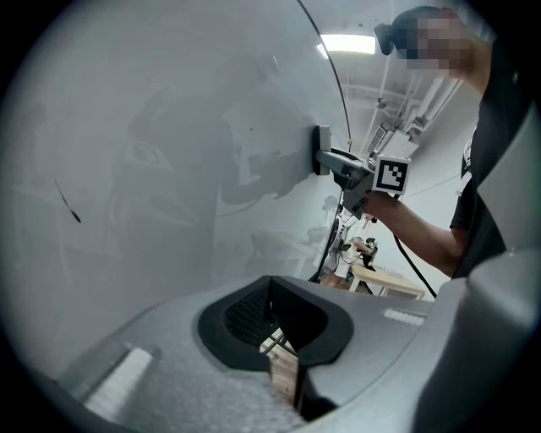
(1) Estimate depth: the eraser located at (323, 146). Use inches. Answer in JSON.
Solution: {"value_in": 9.6}
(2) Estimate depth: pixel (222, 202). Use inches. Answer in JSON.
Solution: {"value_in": 5.3}
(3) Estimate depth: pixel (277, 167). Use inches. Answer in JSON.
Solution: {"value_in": 7.7}
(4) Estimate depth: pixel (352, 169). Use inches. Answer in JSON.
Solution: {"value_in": 8.5}
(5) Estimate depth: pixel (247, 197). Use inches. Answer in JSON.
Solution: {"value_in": 6.4}
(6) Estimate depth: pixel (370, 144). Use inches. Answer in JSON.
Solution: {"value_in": 86.2}
